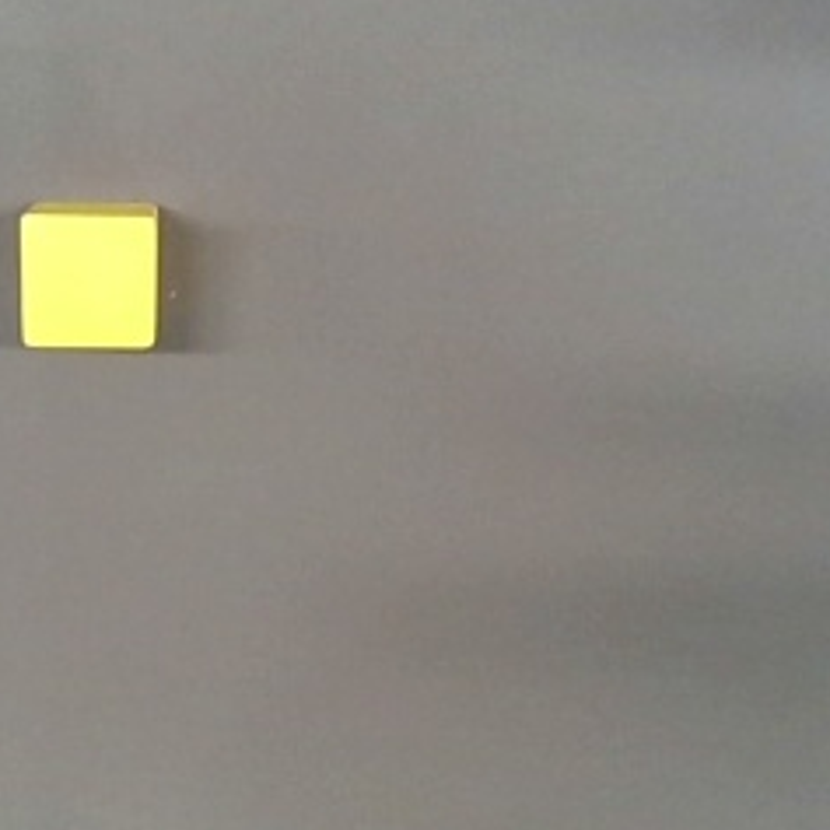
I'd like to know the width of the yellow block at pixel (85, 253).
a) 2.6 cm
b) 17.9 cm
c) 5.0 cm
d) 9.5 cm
c
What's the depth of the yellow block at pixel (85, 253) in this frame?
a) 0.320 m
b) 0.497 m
b
